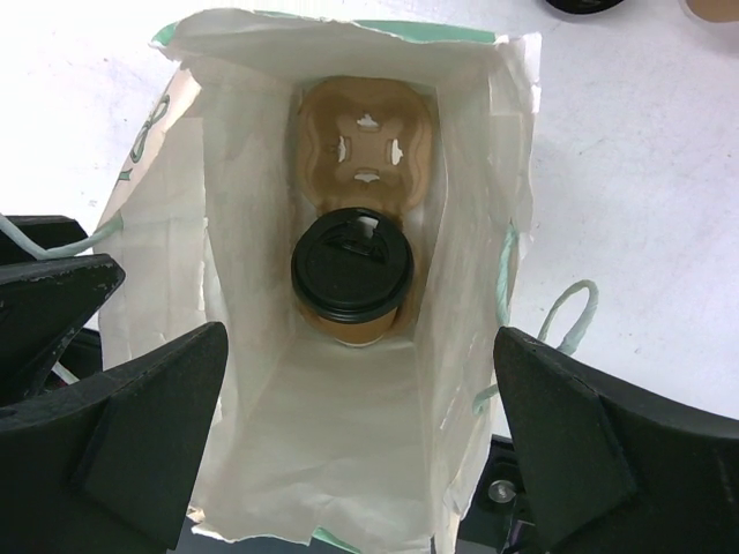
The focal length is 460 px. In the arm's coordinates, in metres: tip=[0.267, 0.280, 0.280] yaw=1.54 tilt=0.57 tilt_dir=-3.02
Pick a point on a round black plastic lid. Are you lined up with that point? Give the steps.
Round black plastic lid: pixel (352, 260)
Going straight down, the gripper lands at: (387, 221)
Gap right in the image: about -0.023 m
Gap up in the image: about -0.026 m
Image right, in the arm's axes = (cos(yaw), sin(yaw)) = (cos(1.54), sin(1.54)) = (0.031, 1.000)
Image up, in the arm's axes = (-sin(yaw), cos(yaw)) = (-1.000, 0.031)
Move = gap right * image right + gap up * image up = -0.023 * (0.031, 1.000) + (-0.026) * (-1.000, 0.031) = (0.025, -0.024) m
New position = tip + move = (0.267, 0.280) + (0.025, -0.024) = (0.292, 0.256) m
Distance to move = sqrt(0.025^2 + (-0.024)^2) = 0.035 m
Lined up (within 0.02 m)? 0.035 >= 0.02, so no
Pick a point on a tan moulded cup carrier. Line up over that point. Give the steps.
Tan moulded cup carrier: pixel (365, 135)
Going straight down, the gripper lands at: (387, 221)
Gap right in the image: about -0.024 m
Gap up in the image: about 0.058 m
Image right, in the arm's axes = (cos(yaw), sin(yaw)) = (cos(1.54), sin(1.54)) = (0.031, 1.000)
Image up, in the arm's axes = (-sin(yaw), cos(yaw)) = (-1.000, 0.031)
Move = gap right * image right + gap up * image up = -0.024 * (0.031, 1.000) + 0.058 * (-1.000, 0.031) = (-0.059, -0.022) m
New position = tip + move = (0.267, 0.280) + (-0.059, -0.022) = (0.208, 0.258) m
Distance to move = sqrt((-0.059)^2 + (-0.022)^2) = 0.063 m
Lined up before the move (within 0.02 m)? 0.063 >= 0.02, so no
